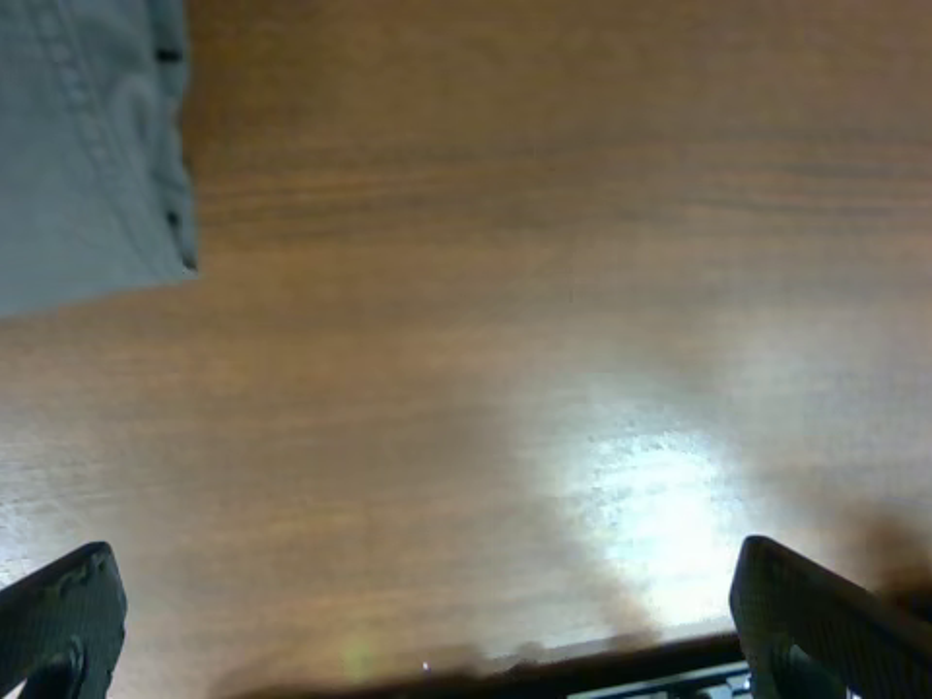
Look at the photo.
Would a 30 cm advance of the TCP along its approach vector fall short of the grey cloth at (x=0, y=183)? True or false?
false

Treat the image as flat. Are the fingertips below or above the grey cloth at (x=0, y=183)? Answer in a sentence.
In the image, the fingertips are below the grey cloth at (x=0, y=183).

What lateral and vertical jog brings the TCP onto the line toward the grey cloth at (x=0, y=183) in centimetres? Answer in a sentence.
Shift it 13.8 cm to the left and 3.2 cm up.

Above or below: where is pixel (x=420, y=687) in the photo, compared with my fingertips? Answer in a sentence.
In the photo, pixel (x=420, y=687) is below the fingertips.

